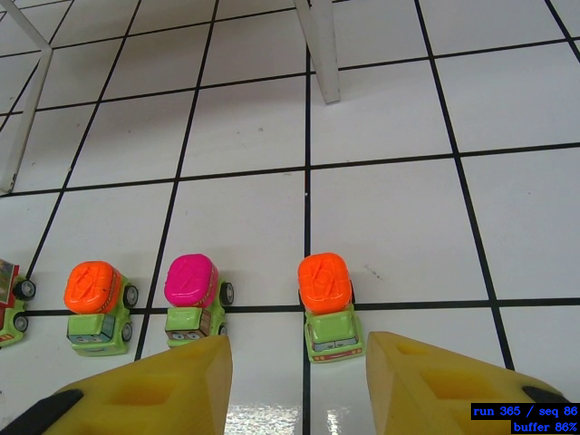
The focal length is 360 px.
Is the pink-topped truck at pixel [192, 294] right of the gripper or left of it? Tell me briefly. Easy: left.
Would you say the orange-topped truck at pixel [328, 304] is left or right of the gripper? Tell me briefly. Right, I think.
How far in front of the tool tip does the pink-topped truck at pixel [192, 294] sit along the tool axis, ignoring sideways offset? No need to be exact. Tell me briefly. That'd be 0.08 meters.
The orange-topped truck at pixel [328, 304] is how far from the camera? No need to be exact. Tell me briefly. Somewhere near 0.17 meters.
